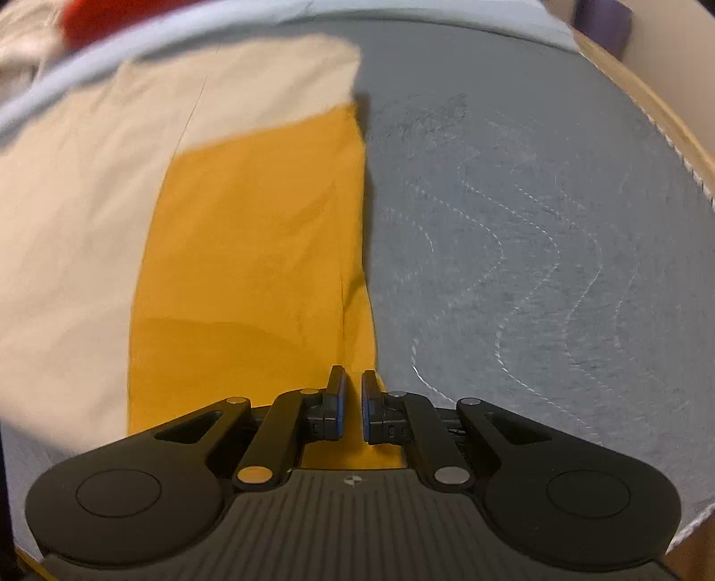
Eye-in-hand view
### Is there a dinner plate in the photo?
No, there is no dinner plate in the photo.

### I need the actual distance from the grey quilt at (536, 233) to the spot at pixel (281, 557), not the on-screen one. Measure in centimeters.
Roughly 27.0 cm.

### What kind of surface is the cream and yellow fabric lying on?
It is lying on a grey quilted cover with curved stitching.

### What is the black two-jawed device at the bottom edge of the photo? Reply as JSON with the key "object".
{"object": "robot gripper"}

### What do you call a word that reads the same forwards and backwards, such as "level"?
A palindrome

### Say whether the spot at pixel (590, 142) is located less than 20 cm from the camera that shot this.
no

